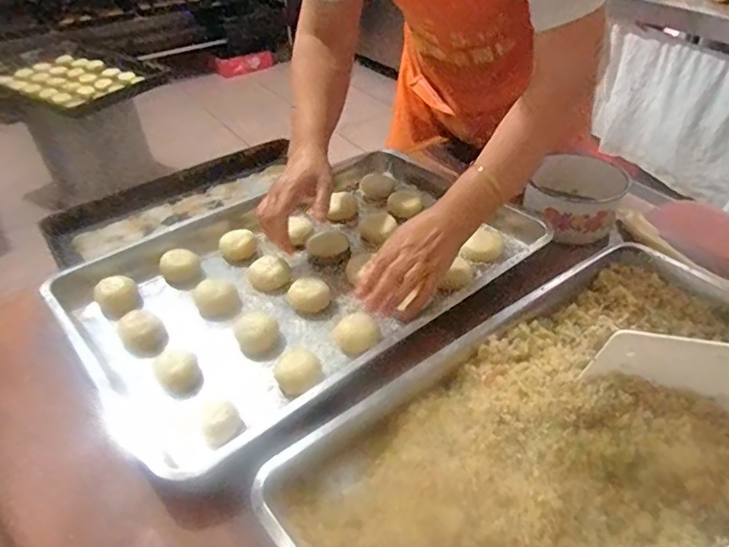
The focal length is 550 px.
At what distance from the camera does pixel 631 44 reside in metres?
2.053

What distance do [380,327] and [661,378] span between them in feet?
0.995

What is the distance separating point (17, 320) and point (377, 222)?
0.519 meters

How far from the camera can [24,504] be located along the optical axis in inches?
21.40

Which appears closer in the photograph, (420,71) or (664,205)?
(420,71)

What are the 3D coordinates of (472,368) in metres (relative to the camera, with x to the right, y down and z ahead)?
(0.121, 0.105, 0.602)

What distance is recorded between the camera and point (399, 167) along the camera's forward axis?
101.7 cm

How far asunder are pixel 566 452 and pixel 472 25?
2.409 ft

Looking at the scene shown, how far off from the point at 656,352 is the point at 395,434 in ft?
0.837

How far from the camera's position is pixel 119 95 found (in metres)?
2.060

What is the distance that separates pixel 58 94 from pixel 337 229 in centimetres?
160.5

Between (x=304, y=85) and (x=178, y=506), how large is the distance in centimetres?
60.2

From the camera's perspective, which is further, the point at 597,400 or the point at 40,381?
the point at 40,381

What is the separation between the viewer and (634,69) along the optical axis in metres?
2.078

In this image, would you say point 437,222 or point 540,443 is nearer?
point 540,443

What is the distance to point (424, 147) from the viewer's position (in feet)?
3.860

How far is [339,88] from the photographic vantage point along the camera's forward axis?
90.6 centimetres

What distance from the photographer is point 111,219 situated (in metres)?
1.293

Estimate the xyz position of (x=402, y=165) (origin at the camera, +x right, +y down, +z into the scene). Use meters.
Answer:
(0.071, -0.195, 1.016)

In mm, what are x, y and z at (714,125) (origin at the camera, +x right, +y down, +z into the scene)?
(1234, -519, 1939)

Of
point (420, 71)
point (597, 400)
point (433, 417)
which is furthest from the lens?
point (420, 71)

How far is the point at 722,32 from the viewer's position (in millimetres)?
1820

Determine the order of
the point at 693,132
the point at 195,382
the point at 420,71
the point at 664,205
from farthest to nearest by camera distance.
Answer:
the point at 693,132
the point at 664,205
the point at 420,71
the point at 195,382
